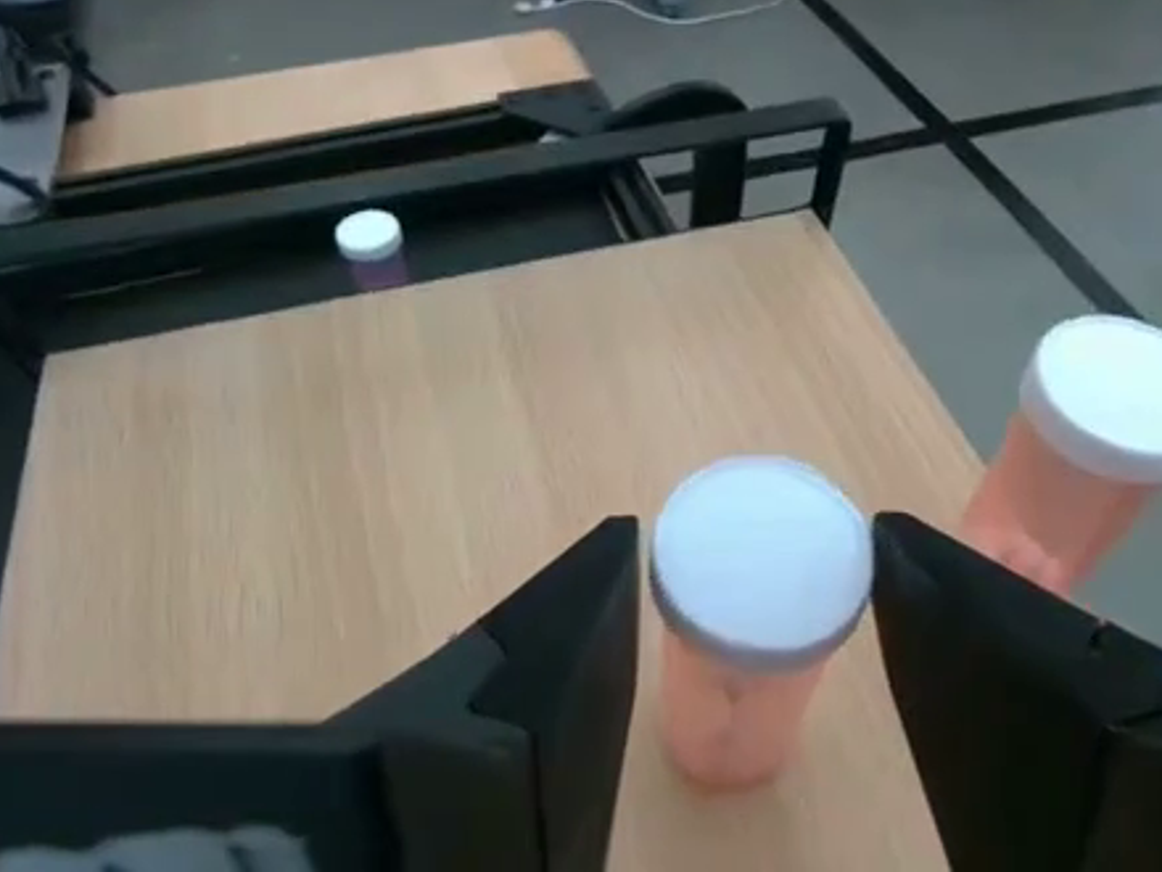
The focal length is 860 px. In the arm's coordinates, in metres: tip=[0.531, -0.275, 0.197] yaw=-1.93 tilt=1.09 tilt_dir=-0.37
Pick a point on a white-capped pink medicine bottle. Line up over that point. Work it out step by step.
White-capped pink medicine bottle: pixel (748, 614)
Where the gripper would land: (754, 546)
Offset right in the picture ≈ -0.002 m
Offset up in the picture ≈ -0.012 m
Picture right, in the arm's axes = (cos(yaw), sin(yaw)) = (cos(-1.93), sin(-1.93)) = (-0.352, -0.936)
Picture up, in the arm's axes = (-sin(yaw), cos(yaw)) = (0.936, -0.352)
Move = offset right × picture right + offset up × picture up = -0.002 × (-0.352, -0.936) + (-0.012) × (0.936, -0.352) = (-0.011, 0.006) m
New position = tip + move = (0.531, -0.275) + (-0.011, 0.006) = (0.520, -0.269) m
Length of the move = √((-0.011)² + 0.006²) = 0.013 m
Lined up already (within 0.02 m)? 0.013 < 0.02, so yes
